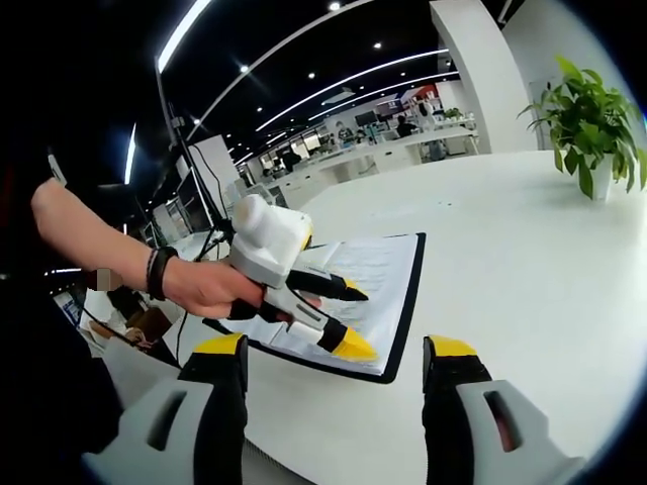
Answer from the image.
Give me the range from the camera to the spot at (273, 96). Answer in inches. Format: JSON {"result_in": 150.6}
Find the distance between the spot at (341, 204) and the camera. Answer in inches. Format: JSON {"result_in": 33.2}
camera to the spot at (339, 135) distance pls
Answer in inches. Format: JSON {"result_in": 211.2}
